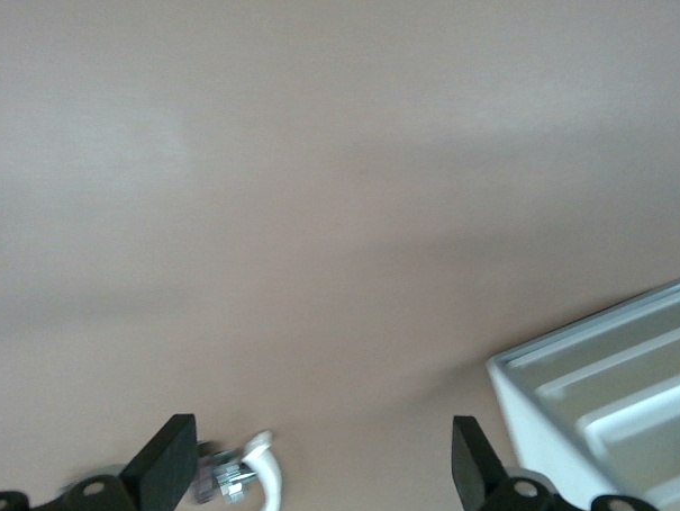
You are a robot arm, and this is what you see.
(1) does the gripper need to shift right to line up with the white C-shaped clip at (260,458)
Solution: no
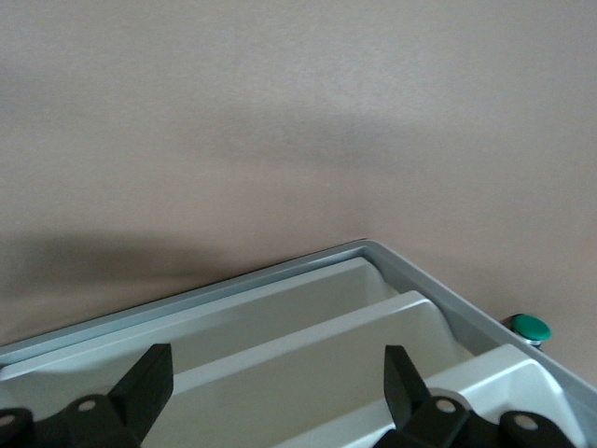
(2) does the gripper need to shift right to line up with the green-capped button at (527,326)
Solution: yes
